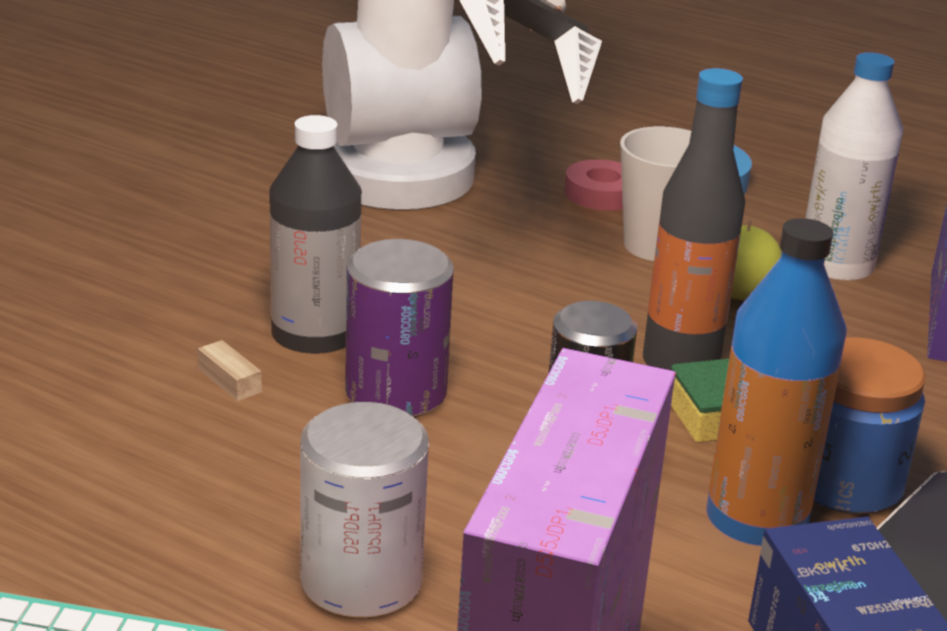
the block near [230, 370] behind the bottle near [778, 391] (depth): 0.17m
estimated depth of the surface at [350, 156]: 1.42m
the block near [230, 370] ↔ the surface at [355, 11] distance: 0.84m
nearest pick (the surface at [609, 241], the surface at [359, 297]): the surface at [359, 297]
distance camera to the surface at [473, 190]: 1.45m
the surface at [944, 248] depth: 1.26m
